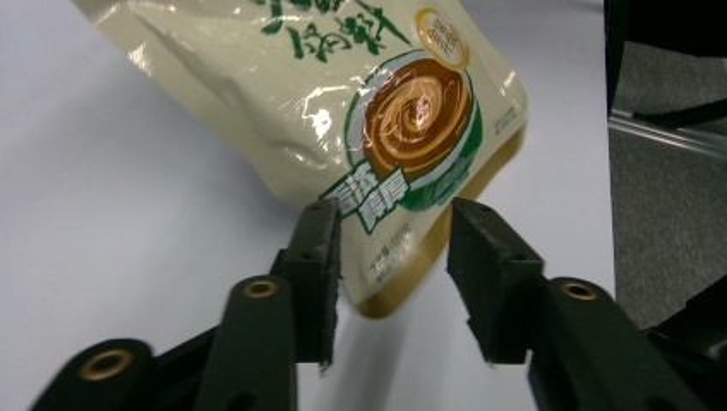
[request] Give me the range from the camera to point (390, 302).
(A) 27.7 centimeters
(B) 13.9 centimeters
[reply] (B) 13.9 centimeters
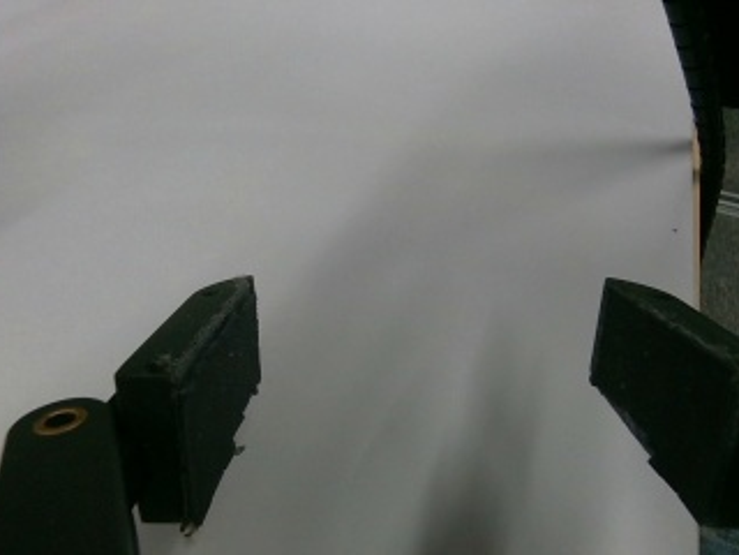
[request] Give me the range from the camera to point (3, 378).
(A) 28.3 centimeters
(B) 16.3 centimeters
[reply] (B) 16.3 centimeters
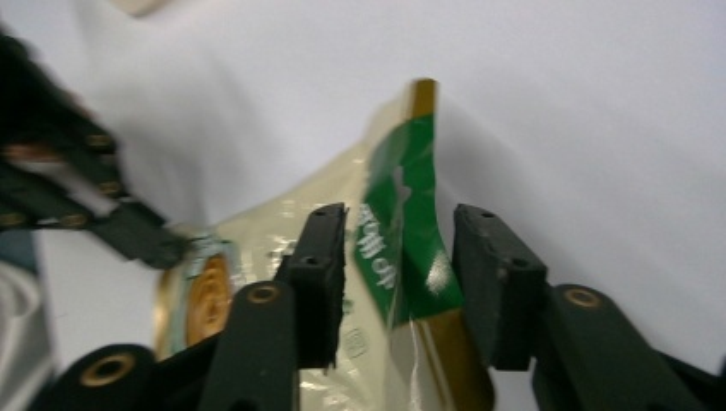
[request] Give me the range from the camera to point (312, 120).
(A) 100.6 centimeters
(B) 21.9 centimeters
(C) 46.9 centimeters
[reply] (B) 21.9 centimeters
